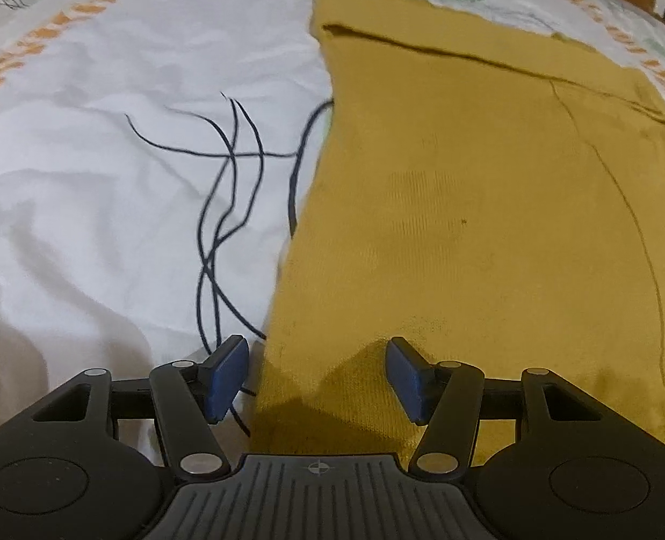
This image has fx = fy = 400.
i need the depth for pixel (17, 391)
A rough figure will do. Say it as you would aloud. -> one hundred twelve millimetres
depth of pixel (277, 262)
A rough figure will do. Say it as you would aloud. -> one hundred sixty-five millimetres
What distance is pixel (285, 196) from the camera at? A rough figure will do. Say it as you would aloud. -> one hundred eighty-six millimetres
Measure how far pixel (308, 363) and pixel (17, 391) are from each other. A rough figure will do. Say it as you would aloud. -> one hundred fifteen millimetres
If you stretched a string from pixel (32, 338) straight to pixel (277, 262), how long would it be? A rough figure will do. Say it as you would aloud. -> one hundred seven millimetres
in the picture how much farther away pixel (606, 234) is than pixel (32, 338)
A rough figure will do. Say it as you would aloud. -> seventy-four millimetres
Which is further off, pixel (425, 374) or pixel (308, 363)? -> pixel (308, 363)
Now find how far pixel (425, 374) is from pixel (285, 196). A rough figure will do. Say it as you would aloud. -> one hundred thirteen millimetres
